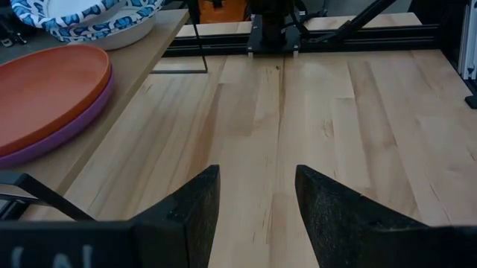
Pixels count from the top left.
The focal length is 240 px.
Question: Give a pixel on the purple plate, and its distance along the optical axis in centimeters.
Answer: (64,134), 24cm

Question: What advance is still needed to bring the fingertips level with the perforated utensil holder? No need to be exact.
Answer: Not visible.

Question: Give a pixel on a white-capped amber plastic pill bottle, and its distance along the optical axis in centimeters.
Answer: Not in this picture.

